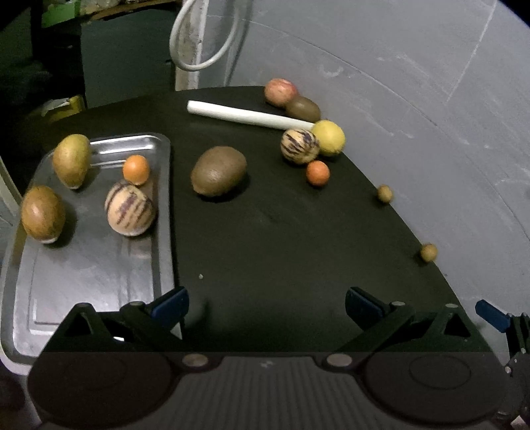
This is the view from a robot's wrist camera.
Checking: how far is the metal tray from my camera right now? No need to be exact. Use a full sentence.
=> Relative to the camera, the metal tray sits at a depth of 19 cm.
Wider than 3 cm? I mean the kiwi at column 219, row 169.
=> yep
Estimate how far from the lens the round yellow lemon at column 330, row 135 is. No need to be exact. Use a full sentence.
=> The distance between the lens and the round yellow lemon at column 330, row 135 is 33 cm.
